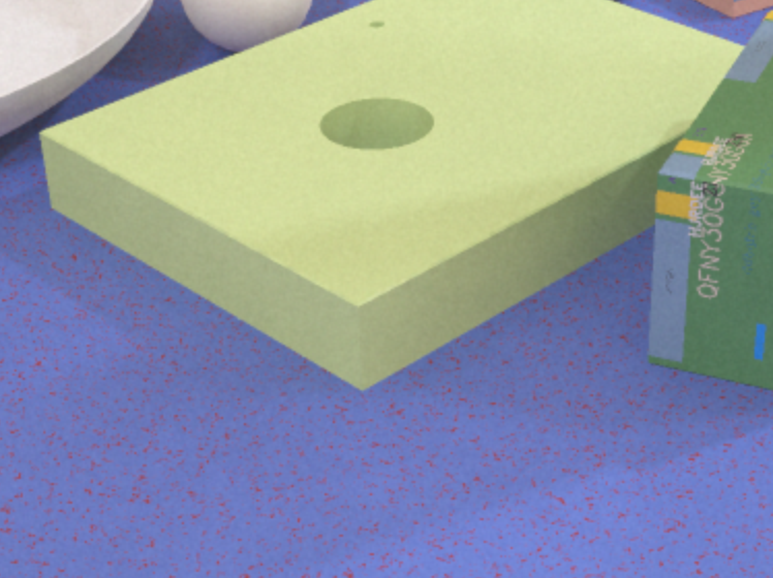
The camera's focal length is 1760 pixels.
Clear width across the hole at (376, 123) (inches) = 1.1
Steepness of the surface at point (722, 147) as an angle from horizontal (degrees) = 0
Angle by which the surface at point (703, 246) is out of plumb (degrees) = 0
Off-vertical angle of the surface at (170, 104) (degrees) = 90
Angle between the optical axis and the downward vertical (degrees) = 58
